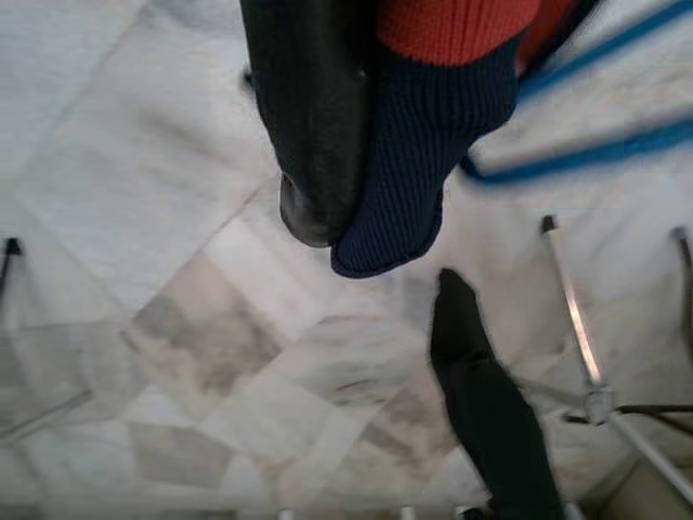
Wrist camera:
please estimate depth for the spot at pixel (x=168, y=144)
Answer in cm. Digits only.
76
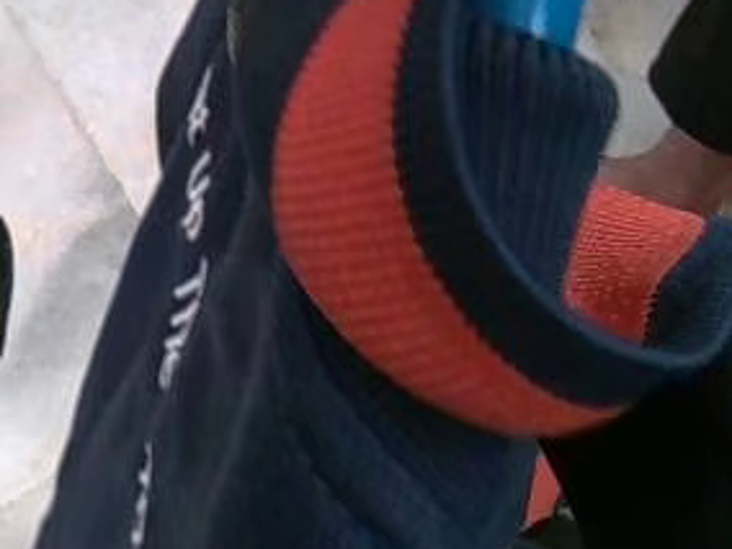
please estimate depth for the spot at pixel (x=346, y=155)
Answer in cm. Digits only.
6
